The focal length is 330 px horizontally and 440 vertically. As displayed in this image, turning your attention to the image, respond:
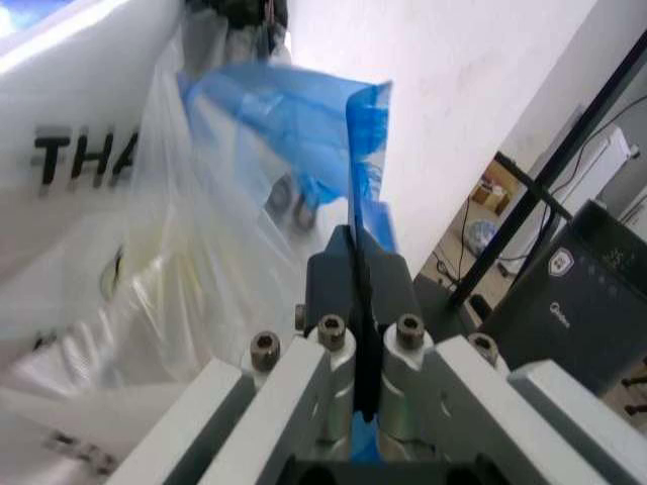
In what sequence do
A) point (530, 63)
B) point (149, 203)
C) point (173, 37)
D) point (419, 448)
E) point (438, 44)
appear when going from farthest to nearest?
1. point (530, 63)
2. point (438, 44)
3. point (149, 203)
4. point (173, 37)
5. point (419, 448)

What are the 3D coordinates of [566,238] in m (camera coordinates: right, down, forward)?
(0.462, -0.005, 0.617)

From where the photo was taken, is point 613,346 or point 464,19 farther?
point 613,346

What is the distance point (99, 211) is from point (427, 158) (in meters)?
0.41

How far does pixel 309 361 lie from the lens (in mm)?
76

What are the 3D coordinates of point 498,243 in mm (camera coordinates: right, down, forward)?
(687, 2, 1271)

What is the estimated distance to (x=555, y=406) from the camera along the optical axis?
6.4cm

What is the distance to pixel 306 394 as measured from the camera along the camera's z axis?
0.231 ft

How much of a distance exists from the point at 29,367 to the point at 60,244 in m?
0.10

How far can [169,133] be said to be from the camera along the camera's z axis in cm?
25.7

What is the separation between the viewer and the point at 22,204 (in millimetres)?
201

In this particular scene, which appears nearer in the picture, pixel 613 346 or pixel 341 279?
pixel 341 279

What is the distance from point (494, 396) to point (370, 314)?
39 millimetres

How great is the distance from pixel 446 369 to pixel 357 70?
12.50 inches

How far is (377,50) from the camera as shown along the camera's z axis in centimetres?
34.6

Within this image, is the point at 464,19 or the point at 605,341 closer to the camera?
the point at 464,19

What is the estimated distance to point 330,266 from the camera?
4.57 inches

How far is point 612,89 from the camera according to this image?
40.16 inches

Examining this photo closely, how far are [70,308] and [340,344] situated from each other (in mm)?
277

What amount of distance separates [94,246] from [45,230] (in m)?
0.04

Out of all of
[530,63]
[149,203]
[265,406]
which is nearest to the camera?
[265,406]

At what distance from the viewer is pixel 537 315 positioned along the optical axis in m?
0.62

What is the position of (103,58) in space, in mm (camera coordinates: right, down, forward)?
(-129, -82, 193)
